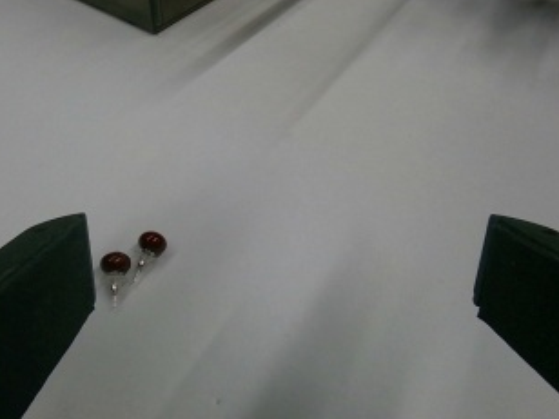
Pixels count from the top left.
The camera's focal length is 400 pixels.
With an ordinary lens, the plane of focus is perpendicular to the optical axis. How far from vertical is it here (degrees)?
54 degrees

